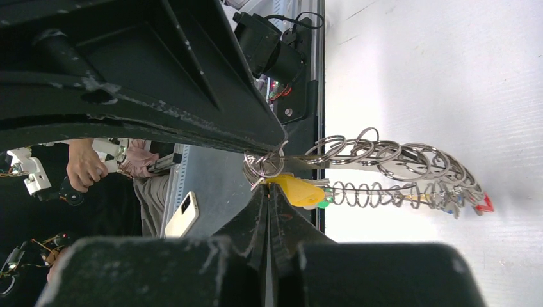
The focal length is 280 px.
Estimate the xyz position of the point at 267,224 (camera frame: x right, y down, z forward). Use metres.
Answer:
(-0.002, 0.024, 0.098)

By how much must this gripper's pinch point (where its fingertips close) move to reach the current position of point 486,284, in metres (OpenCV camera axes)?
(0.186, 0.093, 0.085)

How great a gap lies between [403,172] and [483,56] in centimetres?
20.9

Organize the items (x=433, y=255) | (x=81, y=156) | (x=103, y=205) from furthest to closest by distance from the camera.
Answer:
1. (x=103, y=205)
2. (x=81, y=156)
3. (x=433, y=255)

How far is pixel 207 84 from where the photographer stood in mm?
114

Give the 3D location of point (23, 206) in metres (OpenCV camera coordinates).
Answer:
(-0.738, 0.149, 0.813)

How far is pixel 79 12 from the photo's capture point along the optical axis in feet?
0.267

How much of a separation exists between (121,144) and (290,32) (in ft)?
2.565

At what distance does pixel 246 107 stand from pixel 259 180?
0.042 m

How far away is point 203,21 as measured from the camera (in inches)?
4.64

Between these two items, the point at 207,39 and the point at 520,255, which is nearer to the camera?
the point at 207,39

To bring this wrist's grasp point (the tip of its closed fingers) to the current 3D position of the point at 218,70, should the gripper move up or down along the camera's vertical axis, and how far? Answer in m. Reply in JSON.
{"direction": "up", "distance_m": 0.056}

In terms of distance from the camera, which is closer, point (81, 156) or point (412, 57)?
point (412, 57)

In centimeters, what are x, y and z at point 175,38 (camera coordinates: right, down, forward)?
(-3.7, -4.5, 10.6)

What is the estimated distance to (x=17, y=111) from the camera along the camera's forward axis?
7.4 centimetres

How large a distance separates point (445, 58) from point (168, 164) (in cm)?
75.2

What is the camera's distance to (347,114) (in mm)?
391

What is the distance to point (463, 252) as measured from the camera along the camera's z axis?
0.252 m

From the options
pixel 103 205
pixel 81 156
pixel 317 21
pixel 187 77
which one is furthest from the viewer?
pixel 103 205

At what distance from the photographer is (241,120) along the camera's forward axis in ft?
0.415

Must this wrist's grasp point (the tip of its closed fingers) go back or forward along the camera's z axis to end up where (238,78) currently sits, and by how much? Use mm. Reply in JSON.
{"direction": "back", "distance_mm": 20}

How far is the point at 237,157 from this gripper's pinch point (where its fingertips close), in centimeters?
44.4

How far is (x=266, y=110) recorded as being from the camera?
0.447 feet

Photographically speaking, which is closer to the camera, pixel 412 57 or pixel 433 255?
pixel 433 255

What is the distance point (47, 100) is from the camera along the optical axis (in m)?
0.077

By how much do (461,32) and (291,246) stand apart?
34.2cm

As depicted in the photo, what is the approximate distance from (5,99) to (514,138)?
1.090 ft
